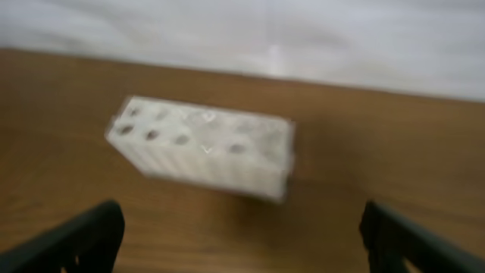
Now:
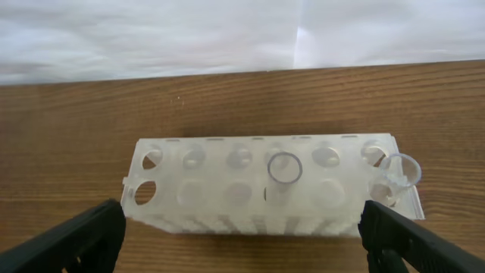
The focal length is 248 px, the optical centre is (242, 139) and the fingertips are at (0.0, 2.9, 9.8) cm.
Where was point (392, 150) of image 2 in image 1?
[286, 133]
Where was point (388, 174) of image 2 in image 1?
[276, 146]
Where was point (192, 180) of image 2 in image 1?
[155, 127]
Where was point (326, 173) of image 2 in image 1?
[239, 137]
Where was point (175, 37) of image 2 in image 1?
[180, 37]
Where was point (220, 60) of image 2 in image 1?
[212, 60]
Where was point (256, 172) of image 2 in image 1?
[195, 128]
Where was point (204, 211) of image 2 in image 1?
[157, 147]
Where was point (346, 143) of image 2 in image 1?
[258, 122]
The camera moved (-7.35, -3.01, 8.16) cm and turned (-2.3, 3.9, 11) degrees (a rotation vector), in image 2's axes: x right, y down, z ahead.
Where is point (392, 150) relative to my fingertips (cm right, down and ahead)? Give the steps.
Match in image 1: (286, 133)
Lens distortion: small
Corrected for the turn = (286, 133) rotated by (2.3, -3.9, -11) degrees = (266, 117)
Shift in x = 266 - 392 = -126 px
Pixels from centre = 266 - 242 = 24 px
Depth = (focal length * move right - pixels from centre * move ahead) / shift = (248 * (-7.35) - 24 * 8.16) / (-126) = (-1822.8 - 195.84) / (-126) = -2018.64 / (-126) = 16.0 cm
Right of the camera = (x - centre x) * depth / focal length = (392 - 242) * 16.0 / 248 = 9.7 cm
Down from the camera = (y - centre y) * depth / focal length = (150 - 139) * 16.0 / 248 = 0.7 cm
Offset = (right, down, depth) - fingertips = (9.7, 0.7, 16.0) - (0.0, 2.9, 9.8) = (9.7, -2.2, 6.2) cm
Between the fingers? no
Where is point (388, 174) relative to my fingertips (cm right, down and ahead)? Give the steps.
Match in image 1: (276, 146)
Lens distortion: small
Corrected for the turn = (276, 146) rotated by (2.3, -3.9, -11) degrees = (259, 131)
Shift in x = 259 - 388 = -129 px
Pixels from centre = 259 - 242 = 17 px
Depth = (focal length * move right - pixels from centre * move ahead) / shift = (248 * (-7.35) - 17 * 8.16) / (-129) = (-1822.8 - 138.72) / (-129) = -1961.52 / (-129) = 15.2 cm
Right of the camera = (x - centre x) * depth / focal length = (388 - 242) * 15.2 / 248 = 8.9 cm
Down from the camera = (y - centre y) * depth / focal length = (174 - 139) * 15.2 / 248 = 2.1 cm
Offset = (right, down, depth) - fingertips = (8.9, 2.1, 15.2) - (0.0, 2.9, 9.8) = (8.9, -0.8, 5.4) cm
Between the fingers? no
